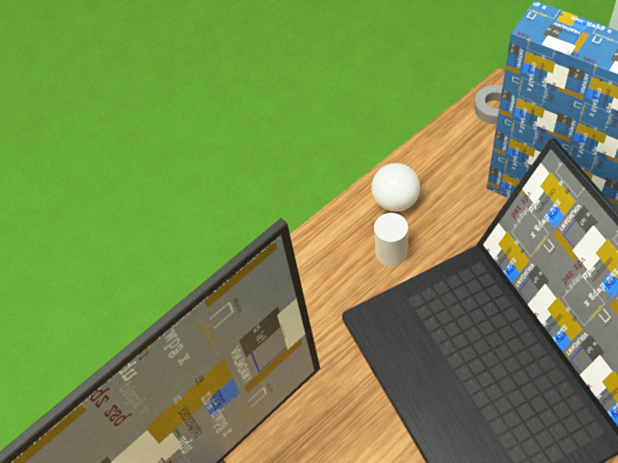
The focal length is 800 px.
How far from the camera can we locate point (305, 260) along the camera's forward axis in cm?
109.3

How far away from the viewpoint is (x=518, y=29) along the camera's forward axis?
34.41 inches

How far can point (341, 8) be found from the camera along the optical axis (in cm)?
245.6

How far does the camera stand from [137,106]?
2.324 metres

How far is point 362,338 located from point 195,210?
1.173 m

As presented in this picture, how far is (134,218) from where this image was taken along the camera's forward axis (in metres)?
2.115

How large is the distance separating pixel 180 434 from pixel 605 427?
49.7 cm

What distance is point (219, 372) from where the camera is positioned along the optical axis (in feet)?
2.386

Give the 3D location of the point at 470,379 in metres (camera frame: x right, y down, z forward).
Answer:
(0.197, 0.181, 0.968)

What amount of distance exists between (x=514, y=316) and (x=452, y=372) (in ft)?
0.365

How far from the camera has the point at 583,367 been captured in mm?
942

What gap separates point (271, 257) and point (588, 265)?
0.433 m

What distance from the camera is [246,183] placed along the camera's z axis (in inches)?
84.25

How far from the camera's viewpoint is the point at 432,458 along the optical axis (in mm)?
922

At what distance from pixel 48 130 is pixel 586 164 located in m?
1.736

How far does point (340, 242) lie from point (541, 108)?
0.327 m

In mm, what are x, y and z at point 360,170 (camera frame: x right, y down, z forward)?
(138, -163, 2126)

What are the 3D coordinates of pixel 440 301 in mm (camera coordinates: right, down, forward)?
(169, 91, 1026)
